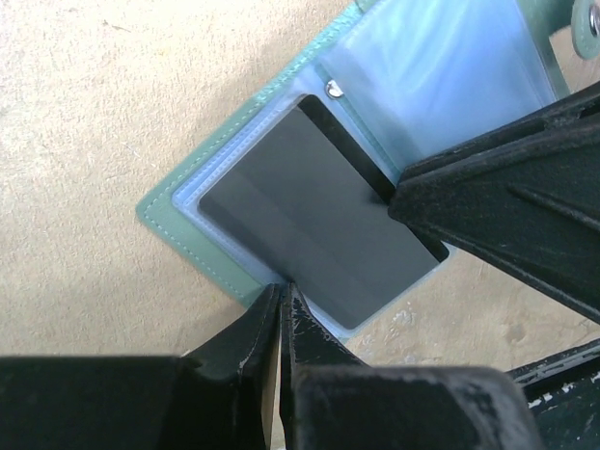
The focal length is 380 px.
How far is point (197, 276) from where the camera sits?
14.4 centimetres

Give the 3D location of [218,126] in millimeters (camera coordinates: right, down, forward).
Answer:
(-29, -35, 134)

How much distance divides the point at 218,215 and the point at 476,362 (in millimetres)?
160

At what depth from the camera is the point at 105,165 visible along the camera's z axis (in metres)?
0.13

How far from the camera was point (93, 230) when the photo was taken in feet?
0.42

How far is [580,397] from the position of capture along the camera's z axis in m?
0.23

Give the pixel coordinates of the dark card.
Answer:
[307,225]

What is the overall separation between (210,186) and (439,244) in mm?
97

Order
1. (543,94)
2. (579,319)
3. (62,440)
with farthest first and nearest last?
(579,319)
(543,94)
(62,440)

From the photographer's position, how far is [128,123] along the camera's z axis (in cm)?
12.5

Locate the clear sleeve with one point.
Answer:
(442, 71)

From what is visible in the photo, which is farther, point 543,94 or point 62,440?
point 543,94

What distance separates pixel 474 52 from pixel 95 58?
13.0 centimetres

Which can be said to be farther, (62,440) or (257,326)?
(257,326)

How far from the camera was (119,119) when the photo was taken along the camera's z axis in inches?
4.89

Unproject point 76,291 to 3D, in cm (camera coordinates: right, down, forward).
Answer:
(-7.9, 2.4, 13.2)

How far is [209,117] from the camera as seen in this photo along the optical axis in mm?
133

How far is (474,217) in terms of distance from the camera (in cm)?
11.3

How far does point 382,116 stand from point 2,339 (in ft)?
0.51
